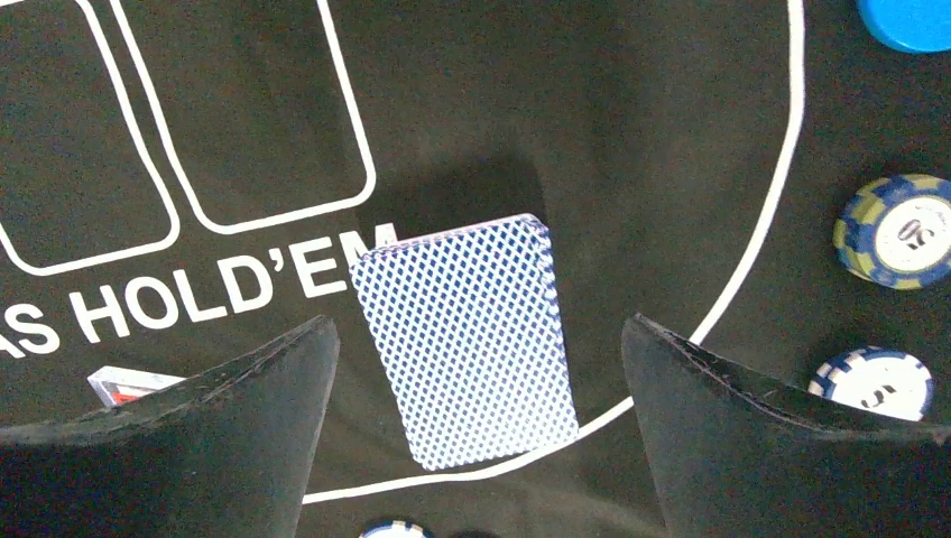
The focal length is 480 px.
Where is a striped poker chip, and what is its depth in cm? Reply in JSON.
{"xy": [893, 224], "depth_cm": 16.8}
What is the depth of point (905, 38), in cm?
15.7
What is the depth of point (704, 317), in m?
0.190
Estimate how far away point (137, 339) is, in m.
0.197
